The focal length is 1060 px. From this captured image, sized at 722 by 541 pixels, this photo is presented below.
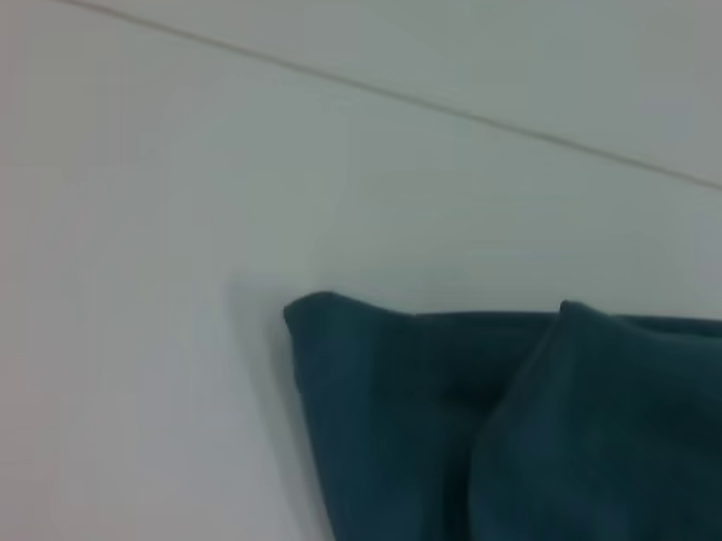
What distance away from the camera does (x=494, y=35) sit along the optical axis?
34.7 centimetres

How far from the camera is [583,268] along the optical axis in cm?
29.8

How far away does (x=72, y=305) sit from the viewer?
0.227m

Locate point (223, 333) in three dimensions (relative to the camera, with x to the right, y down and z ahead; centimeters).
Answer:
(-3.1, 1.4, 23.9)

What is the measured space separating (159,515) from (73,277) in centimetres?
5.7

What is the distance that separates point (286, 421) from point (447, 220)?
0.276 ft

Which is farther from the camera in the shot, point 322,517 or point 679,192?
point 679,192

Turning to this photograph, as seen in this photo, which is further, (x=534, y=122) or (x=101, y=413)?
(x=534, y=122)

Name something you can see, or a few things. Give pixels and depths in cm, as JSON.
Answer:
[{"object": "shirt", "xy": [639, 498], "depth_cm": 24.9}]

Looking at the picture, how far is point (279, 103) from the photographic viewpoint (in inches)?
11.41

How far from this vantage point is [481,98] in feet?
1.067

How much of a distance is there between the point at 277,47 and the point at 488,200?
0.074 metres

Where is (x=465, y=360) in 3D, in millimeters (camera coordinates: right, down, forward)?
(25, 22, 258)

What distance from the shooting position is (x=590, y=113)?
0.342 m

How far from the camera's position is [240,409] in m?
0.229

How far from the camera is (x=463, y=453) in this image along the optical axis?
245 mm

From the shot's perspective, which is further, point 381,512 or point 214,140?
point 214,140

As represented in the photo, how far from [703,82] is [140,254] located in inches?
8.99
